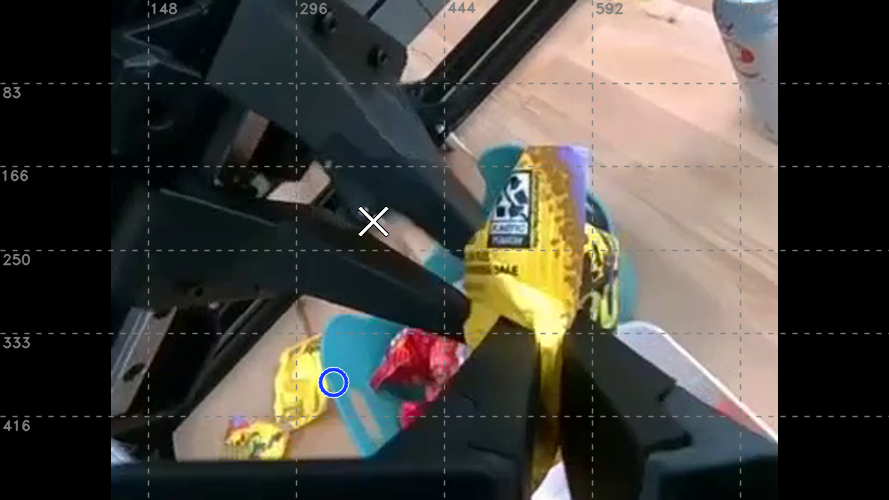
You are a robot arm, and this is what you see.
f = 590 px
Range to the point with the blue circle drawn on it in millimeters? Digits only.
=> 406
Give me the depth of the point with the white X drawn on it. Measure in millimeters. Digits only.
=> 584
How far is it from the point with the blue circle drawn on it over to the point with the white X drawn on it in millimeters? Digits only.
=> 213
